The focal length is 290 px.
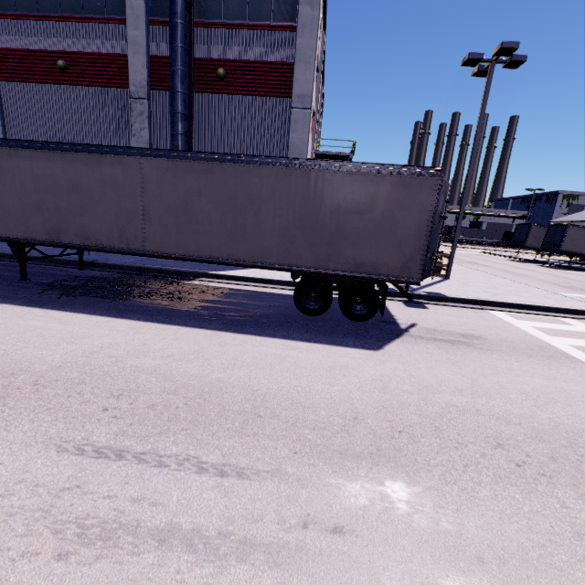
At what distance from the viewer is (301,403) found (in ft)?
13.7

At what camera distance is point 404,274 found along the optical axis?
754cm

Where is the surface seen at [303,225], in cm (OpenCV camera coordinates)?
(30, -174, 757)

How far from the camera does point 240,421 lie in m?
3.70

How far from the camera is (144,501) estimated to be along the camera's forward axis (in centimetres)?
259

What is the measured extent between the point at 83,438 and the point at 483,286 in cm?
1554

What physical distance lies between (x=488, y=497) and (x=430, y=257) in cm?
603

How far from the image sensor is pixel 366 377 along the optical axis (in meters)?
5.07

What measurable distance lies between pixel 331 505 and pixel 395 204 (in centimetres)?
648

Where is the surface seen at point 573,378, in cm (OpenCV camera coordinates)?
(545, 167, 567)

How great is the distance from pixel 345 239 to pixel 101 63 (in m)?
16.1

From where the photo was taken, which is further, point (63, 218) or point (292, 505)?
point (63, 218)

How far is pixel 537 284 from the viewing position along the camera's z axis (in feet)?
58.2

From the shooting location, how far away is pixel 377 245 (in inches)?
294

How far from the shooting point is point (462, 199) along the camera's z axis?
1417 cm

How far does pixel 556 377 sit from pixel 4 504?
8.21m

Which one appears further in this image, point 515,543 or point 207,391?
point 207,391

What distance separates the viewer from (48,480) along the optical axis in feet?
8.89

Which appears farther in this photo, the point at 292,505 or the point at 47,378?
the point at 47,378

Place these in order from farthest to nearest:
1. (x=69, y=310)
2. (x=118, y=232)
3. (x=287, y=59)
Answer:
(x=287, y=59) → (x=118, y=232) → (x=69, y=310)

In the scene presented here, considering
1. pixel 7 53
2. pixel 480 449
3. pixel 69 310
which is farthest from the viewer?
pixel 7 53

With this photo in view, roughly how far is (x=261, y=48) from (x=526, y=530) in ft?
58.2

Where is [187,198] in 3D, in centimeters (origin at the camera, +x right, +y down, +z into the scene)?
(-279, -250, 779)
